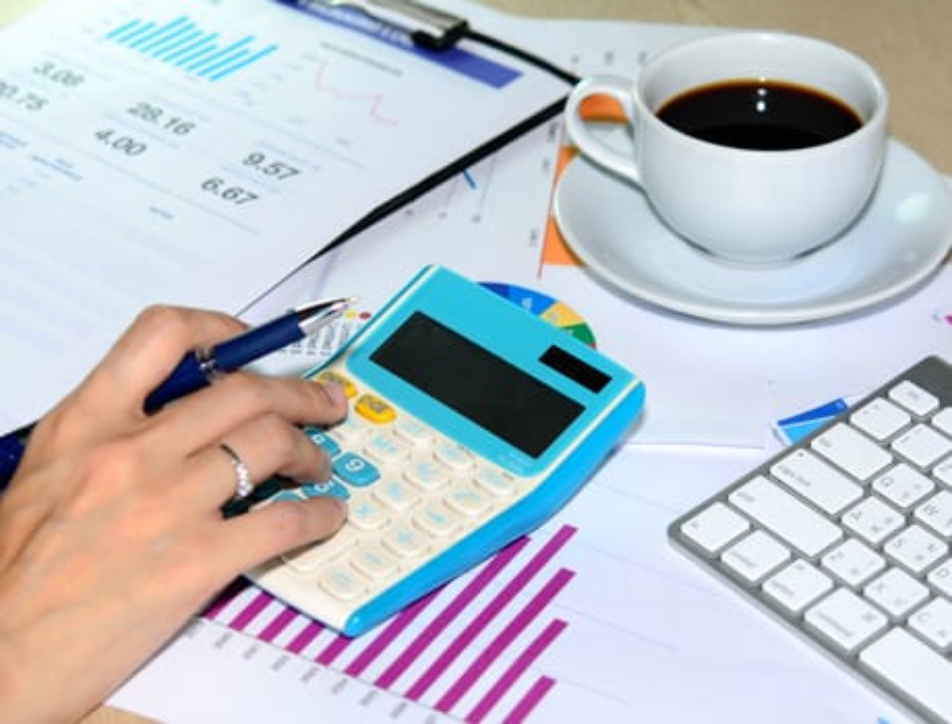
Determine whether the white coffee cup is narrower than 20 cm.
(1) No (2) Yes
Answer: 2
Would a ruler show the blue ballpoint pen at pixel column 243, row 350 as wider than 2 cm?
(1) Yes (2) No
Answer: 2
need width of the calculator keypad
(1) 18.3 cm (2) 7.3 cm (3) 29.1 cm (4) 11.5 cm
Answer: 2
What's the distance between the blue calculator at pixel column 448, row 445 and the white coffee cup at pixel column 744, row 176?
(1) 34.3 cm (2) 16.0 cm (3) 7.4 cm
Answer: 2
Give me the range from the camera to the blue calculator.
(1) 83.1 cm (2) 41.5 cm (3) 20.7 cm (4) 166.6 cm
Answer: 1
